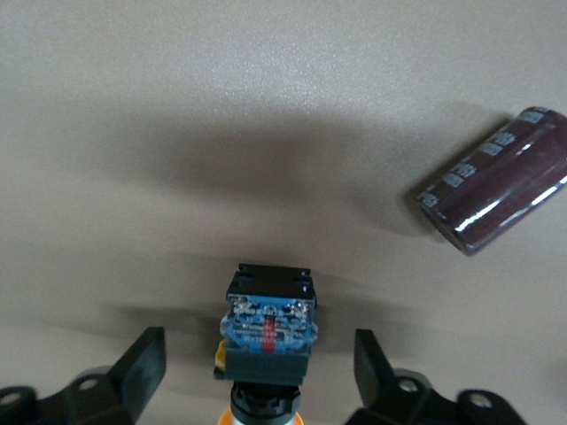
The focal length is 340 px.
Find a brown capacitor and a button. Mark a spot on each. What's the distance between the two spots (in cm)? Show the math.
Brown capacitor: at (496, 181), depth ≈ 11.6 cm
Button: at (266, 322), depth ≈ 12.9 cm
Difference in the image plane ≈ 9.5 cm
Depth difference = 12.9 − 11.6 = 1.3 cm
Distance = √(difference in the image plane² + depth difference²) = √(9.5² + 1.3²) = 9.6 cm
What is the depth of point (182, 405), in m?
0.173
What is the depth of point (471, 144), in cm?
13.6
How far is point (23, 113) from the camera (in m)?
0.136
